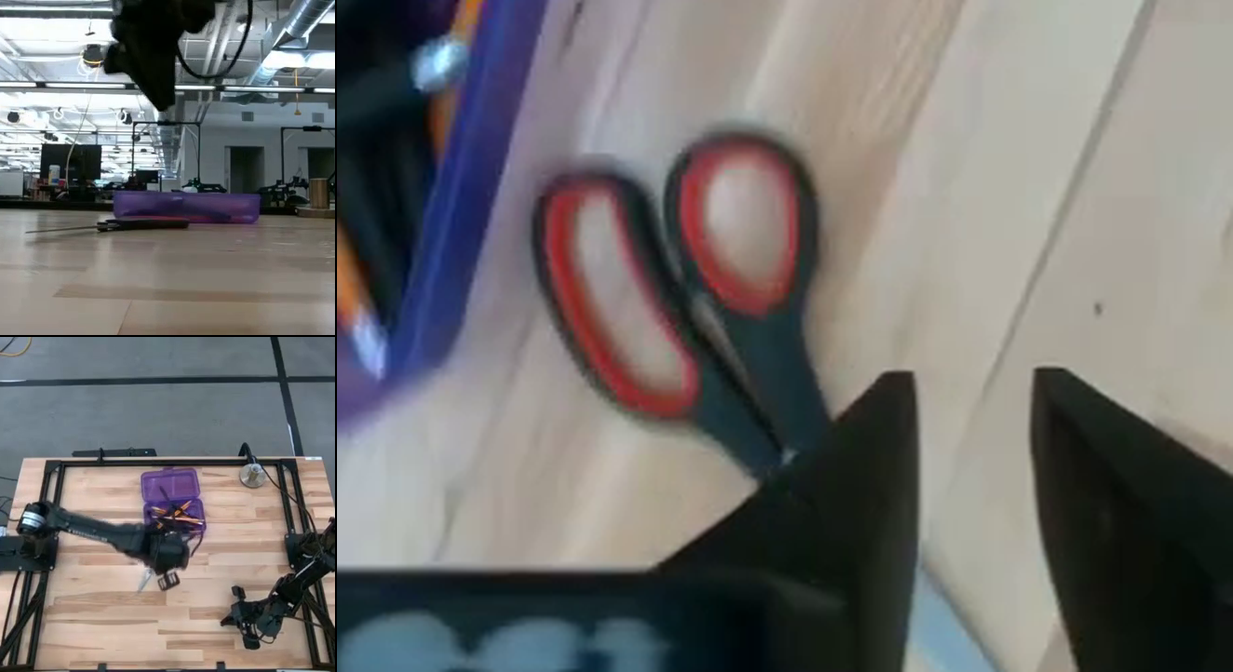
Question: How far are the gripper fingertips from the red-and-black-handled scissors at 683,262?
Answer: About 140 mm

